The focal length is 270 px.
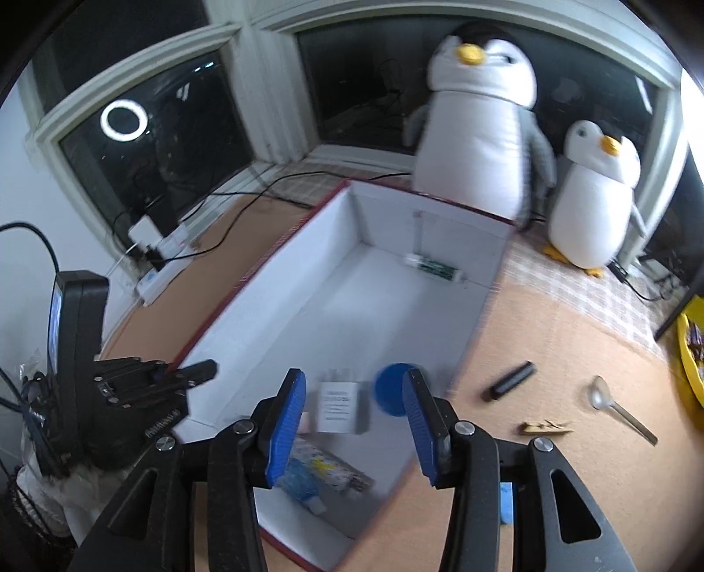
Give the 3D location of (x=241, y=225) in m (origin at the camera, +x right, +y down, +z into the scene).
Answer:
(-0.203, -0.145, 0.448)

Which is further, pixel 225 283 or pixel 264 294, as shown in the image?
pixel 225 283

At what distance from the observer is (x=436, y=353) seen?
265mm

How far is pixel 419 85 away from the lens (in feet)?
1.112

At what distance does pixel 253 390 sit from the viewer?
269 millimetres

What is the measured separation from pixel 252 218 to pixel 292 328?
264 millimetres

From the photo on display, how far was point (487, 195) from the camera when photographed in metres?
0.287

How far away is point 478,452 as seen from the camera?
0.202 feet

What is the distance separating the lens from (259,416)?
84 mm

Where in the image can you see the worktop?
(549, 334)

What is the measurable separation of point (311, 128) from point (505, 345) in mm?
580

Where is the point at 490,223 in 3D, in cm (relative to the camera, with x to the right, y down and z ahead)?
(13.3, -8.0, 23.0)

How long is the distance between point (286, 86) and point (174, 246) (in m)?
0.394

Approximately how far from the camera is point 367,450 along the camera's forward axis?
221mm

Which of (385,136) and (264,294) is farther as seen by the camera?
(385,136)

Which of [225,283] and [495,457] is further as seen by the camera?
[225,283]

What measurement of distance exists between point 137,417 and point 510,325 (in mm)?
346

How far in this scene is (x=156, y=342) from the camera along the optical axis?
0.328 meters
